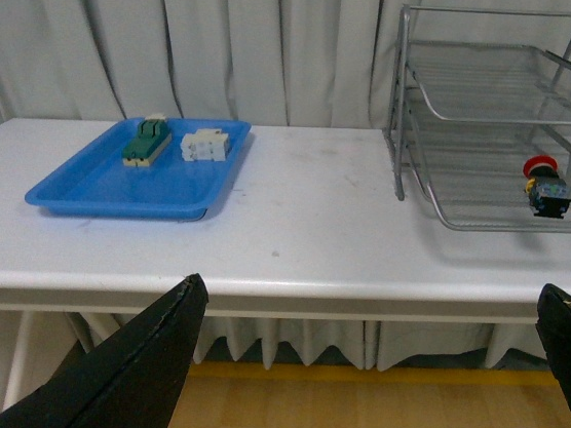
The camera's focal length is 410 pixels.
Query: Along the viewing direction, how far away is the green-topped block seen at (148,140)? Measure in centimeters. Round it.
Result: 71 cm or so.
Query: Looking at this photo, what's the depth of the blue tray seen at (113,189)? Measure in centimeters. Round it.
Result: It's 63 cm away.
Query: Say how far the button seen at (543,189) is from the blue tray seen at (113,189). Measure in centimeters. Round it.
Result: Straight line: 59 cm.
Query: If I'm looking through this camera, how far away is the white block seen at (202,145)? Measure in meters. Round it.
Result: The depth is 0.70 m.
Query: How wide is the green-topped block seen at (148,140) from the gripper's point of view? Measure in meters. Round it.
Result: Best guess: 0.06 m.
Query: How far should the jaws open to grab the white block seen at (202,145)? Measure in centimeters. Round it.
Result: Just about 8 cm.
